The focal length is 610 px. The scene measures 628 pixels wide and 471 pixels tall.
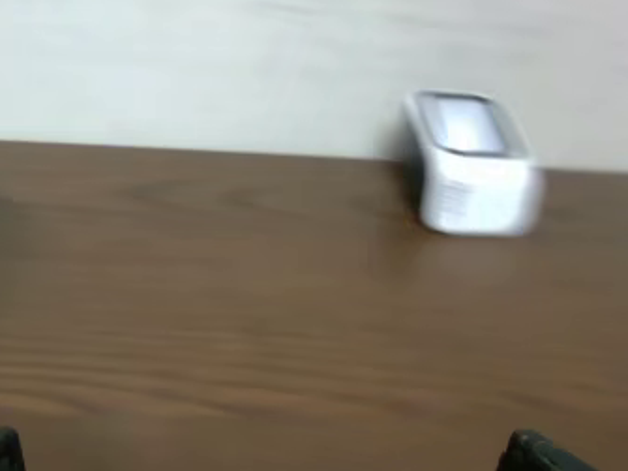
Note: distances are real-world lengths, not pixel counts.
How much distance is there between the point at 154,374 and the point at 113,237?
5.90 inches

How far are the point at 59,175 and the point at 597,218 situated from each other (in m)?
0.496

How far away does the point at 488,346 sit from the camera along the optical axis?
40.3 cm

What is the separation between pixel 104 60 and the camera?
21.64 inches

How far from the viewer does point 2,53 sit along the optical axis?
529 mm

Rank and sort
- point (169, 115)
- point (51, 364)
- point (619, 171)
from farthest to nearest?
point (619, 171) → point (169, 115) → point (51, 364)

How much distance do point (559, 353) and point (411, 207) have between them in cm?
19.9

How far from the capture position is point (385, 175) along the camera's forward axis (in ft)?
2.012

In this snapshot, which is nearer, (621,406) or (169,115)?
(621,406)

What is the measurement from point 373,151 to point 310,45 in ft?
0.428

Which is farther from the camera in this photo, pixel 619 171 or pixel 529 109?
pixel 619 171

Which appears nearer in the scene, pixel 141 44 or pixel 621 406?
pixel 621 406

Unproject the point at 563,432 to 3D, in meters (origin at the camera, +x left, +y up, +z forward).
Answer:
(-0.136, -0.109, 0.346)

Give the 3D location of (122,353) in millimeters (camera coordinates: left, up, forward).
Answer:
(111, -68, 343)

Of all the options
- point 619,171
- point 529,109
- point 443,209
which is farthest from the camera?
point 619,171

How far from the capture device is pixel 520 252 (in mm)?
517

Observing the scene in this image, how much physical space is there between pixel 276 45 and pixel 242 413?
1.218 ft

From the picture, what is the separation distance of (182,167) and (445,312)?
0.281 meters

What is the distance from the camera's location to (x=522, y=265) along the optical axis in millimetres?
498

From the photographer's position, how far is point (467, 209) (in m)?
0.516

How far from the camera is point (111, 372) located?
1.082 feet

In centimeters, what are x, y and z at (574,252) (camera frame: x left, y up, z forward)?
(-21.6, -1.4, 53.0)

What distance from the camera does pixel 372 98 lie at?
61.6cm
